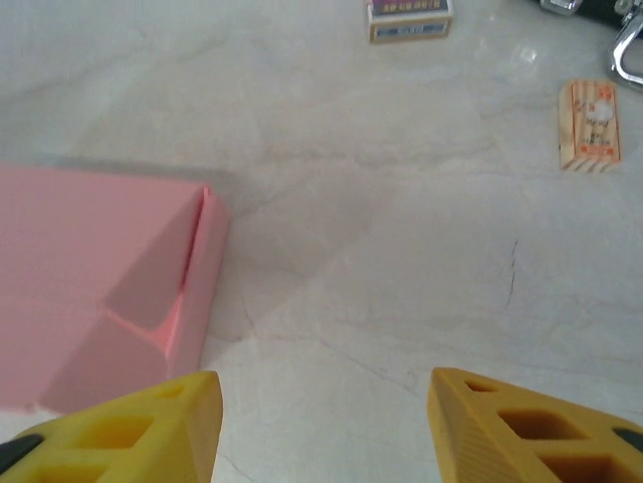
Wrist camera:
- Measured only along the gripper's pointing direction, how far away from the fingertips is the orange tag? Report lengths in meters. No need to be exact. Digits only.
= 0.19
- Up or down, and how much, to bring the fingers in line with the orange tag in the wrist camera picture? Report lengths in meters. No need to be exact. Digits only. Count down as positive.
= -0.03
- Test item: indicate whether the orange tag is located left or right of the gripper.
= right
